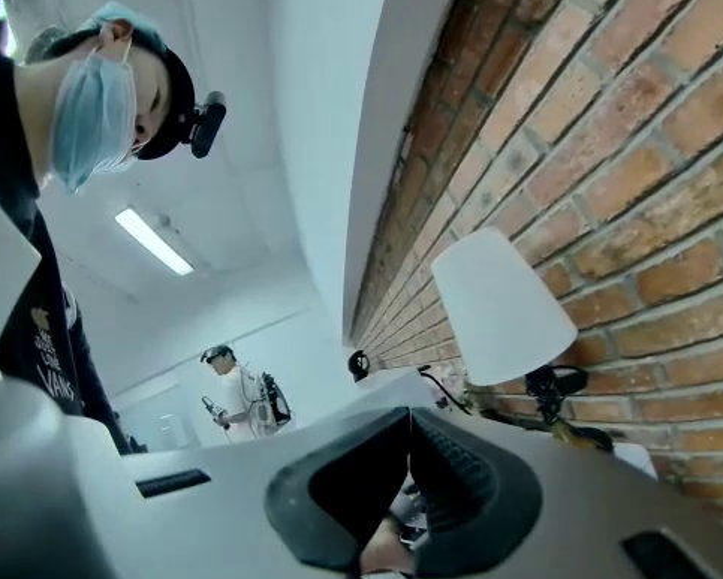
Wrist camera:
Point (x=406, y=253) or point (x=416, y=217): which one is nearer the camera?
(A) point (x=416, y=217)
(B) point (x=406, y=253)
(A)
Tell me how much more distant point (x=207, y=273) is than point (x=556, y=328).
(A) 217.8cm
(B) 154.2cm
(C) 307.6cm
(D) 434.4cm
(C)
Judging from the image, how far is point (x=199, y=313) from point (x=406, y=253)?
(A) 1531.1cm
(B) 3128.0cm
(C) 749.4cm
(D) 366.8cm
(D)
